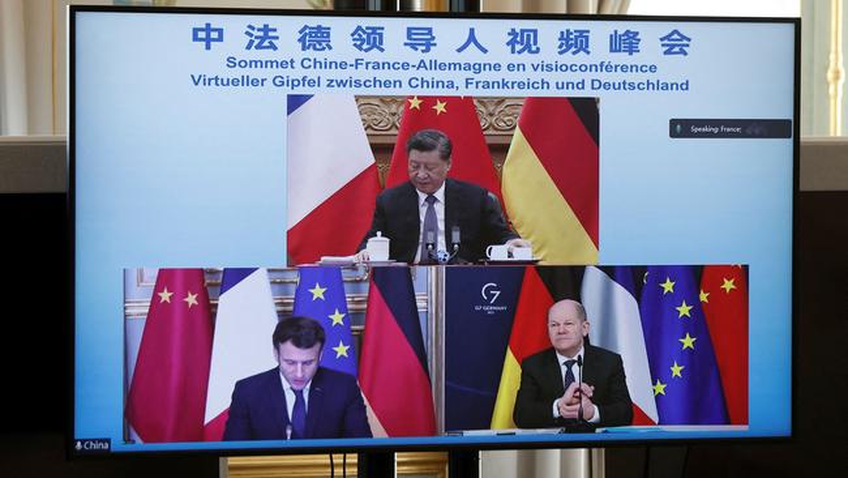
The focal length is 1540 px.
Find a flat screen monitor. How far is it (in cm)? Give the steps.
Location: (429, 231)
Endpoints: (75, 231), (789, 226)
Span in the image = √((789 - 75)² + (231 - 226)²) = 714 px
Physical span ≈ 143.0 cm
Distance from the camera = focal length × physical span / span in the image = 1540 × 143.0 / 714 = 308.4 cm
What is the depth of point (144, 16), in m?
3.01
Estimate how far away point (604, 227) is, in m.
3.11
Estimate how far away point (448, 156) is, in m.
3.08
